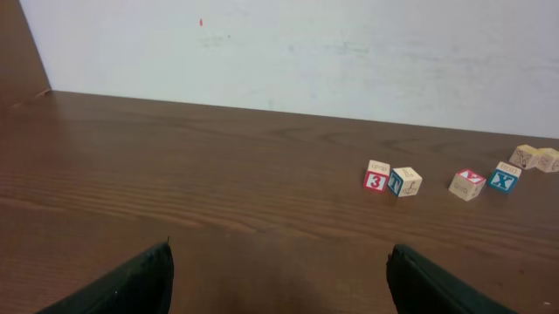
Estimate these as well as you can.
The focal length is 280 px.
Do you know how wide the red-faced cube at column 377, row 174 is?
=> 2.9 cm
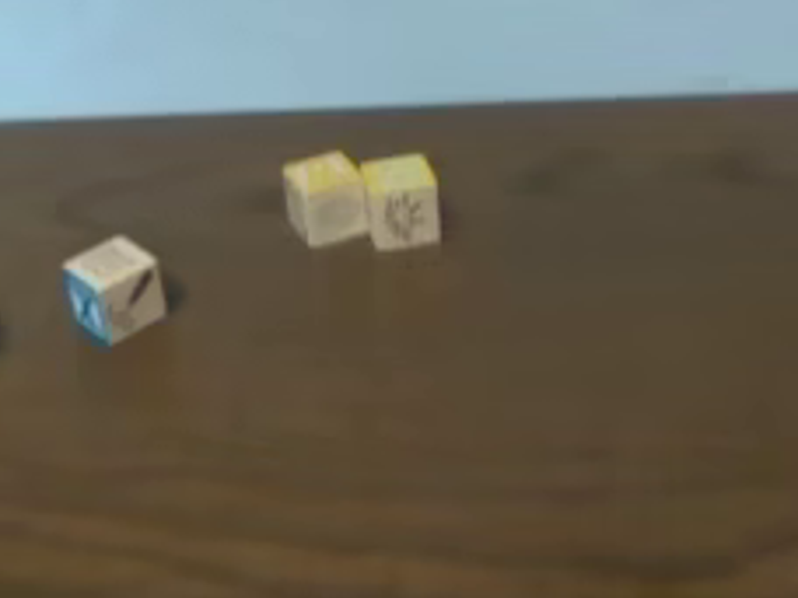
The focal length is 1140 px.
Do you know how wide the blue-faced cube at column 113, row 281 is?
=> 3.7 cm
